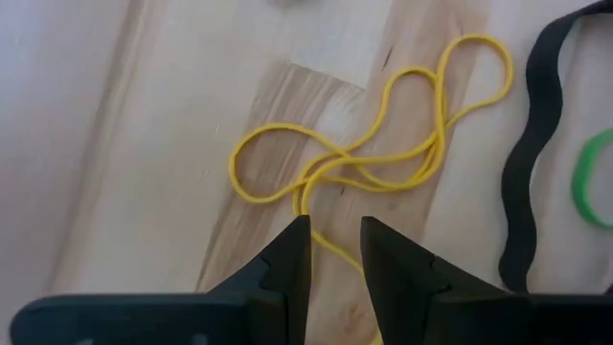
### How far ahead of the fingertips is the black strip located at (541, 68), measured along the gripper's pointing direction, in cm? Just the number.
4.7

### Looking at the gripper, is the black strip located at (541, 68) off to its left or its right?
right

